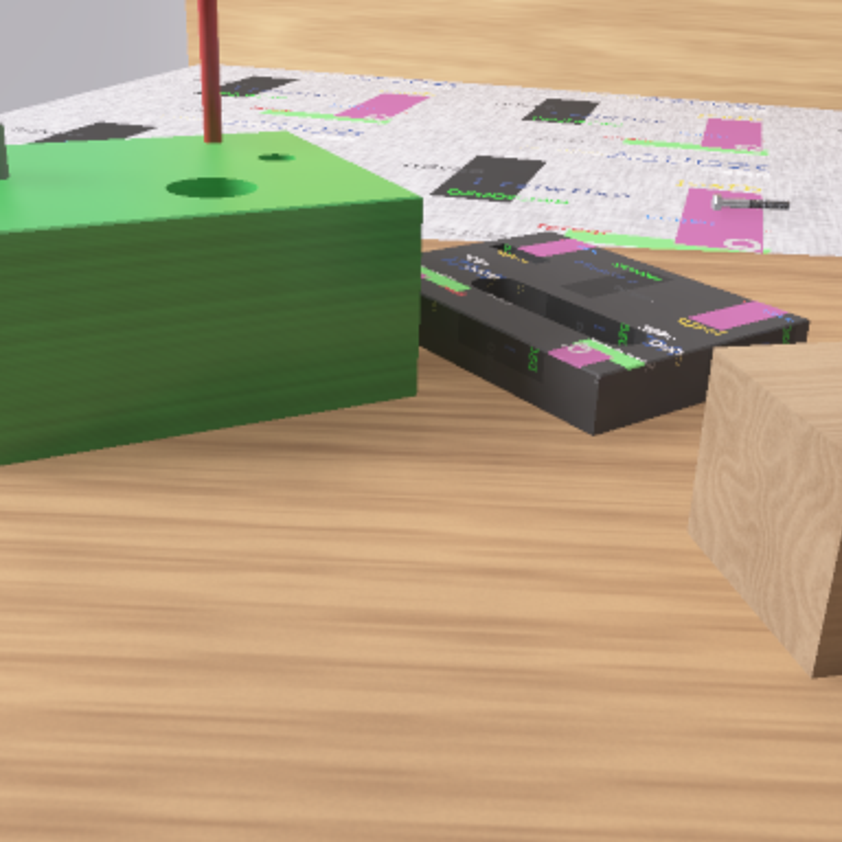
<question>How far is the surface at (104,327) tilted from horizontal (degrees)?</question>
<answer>Approx. 90°.</answer>
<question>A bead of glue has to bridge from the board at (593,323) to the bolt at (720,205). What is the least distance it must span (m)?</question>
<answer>Approx. 0.130 m.</answer>
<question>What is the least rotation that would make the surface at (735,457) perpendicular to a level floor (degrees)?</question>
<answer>Approx. 0°.</answer>
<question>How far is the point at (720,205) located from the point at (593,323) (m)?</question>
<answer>Approx. 0.202 m.</answer>
